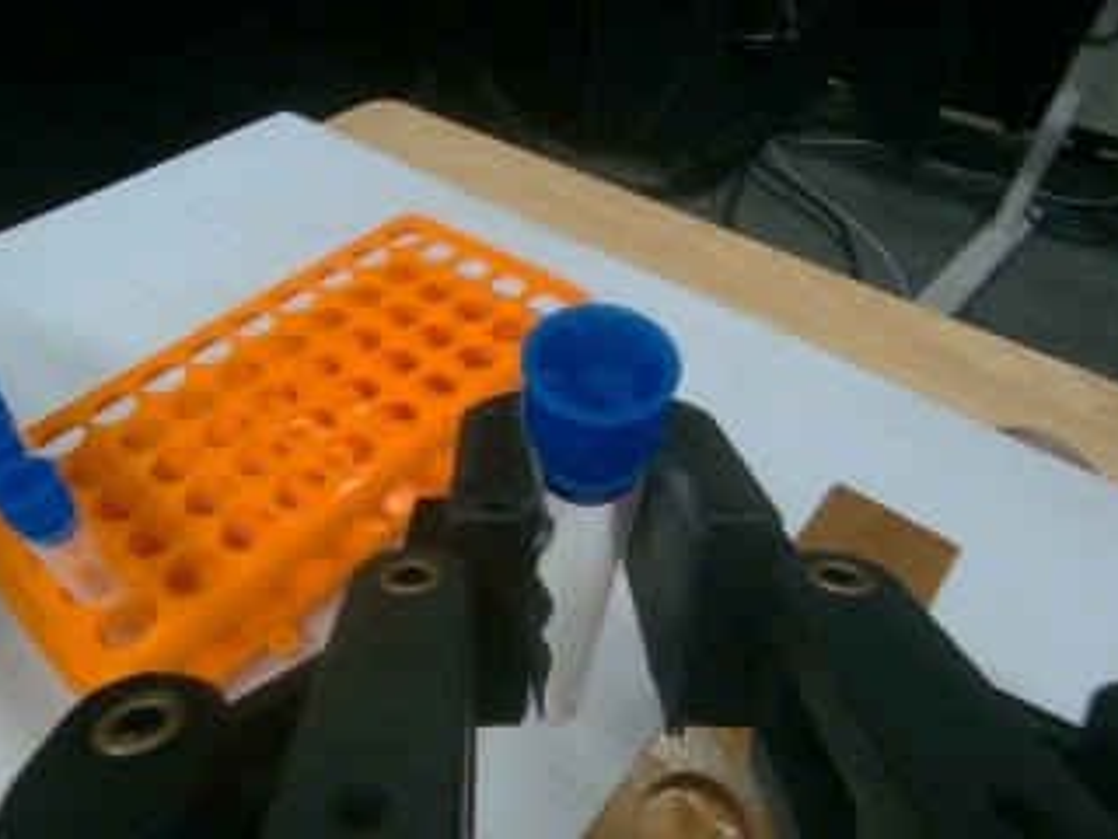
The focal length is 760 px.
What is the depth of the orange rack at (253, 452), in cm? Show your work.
Actual size ≈ 24.1 cm
Edges: (23, 620), (582, 294)
Size in pixels = √((582 − 23)² + (620 − 294)²) = 647 px
Depth = focal length × actual size ÷ size in pixels = 760 × 24.1 ÷ 647 = 28.3 cm
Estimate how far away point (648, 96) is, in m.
1.509
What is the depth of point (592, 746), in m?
0.248
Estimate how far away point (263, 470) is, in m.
0.282
